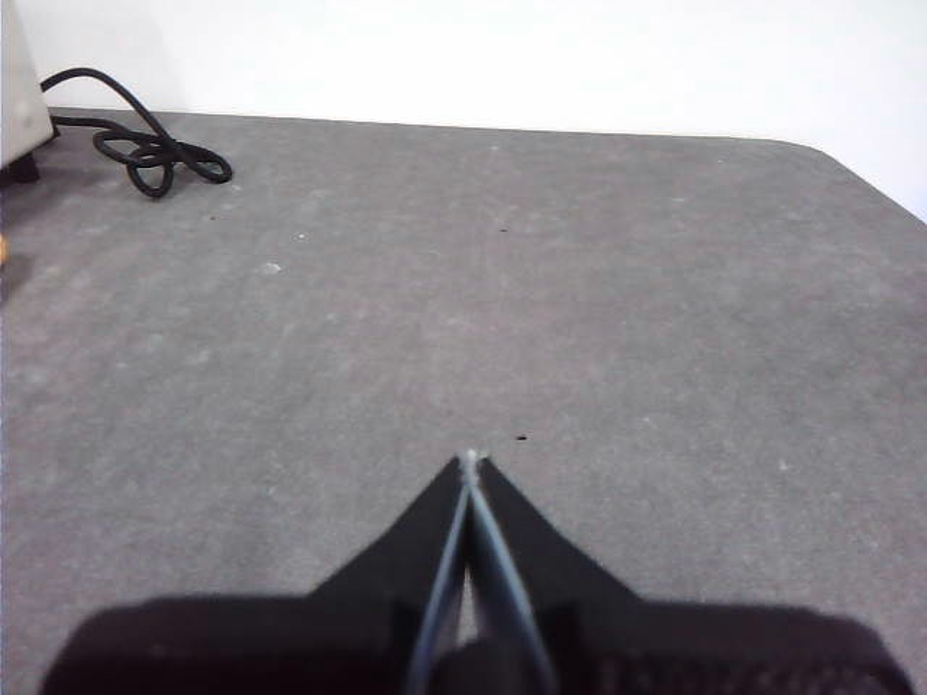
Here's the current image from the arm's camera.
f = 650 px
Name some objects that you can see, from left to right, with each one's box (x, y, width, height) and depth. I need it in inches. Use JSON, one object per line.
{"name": "white appliance", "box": [0, 0, 54, 168], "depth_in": 19.9}
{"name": "black power cord", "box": [41, 68, 192, 130], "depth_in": 21.0}

